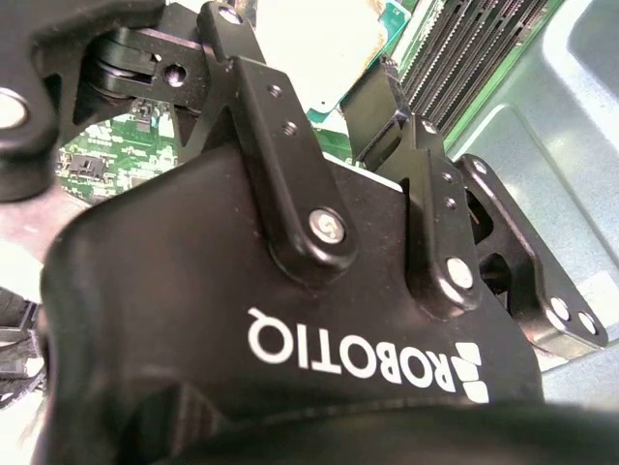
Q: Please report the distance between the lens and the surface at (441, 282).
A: Maybe 3.1 inches.
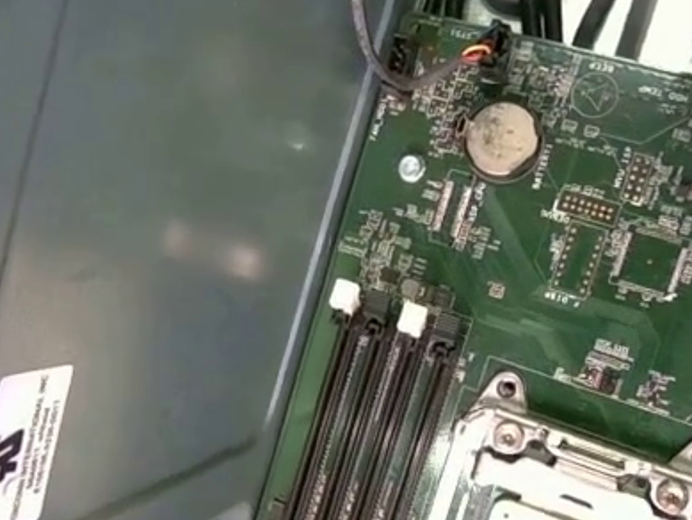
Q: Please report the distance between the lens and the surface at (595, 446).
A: Maybe 7.0 inches.
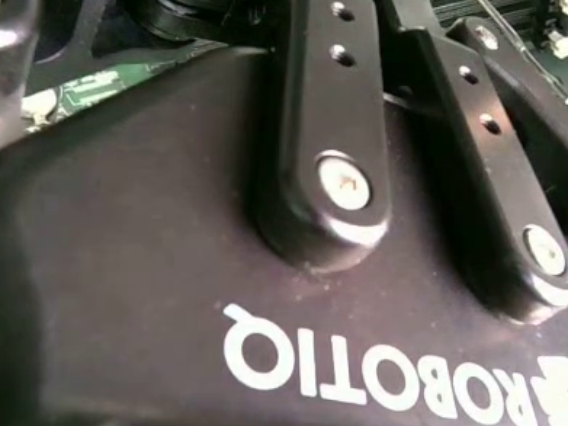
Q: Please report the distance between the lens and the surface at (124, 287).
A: Maybe 2.5 inches.
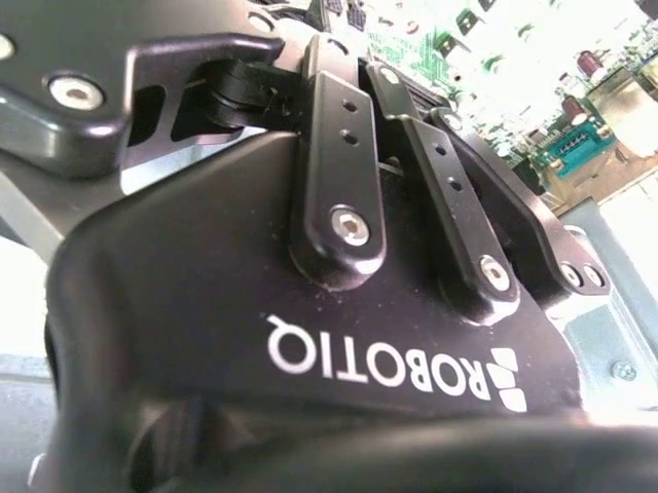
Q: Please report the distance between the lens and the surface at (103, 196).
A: Maybe 3.5 inches.
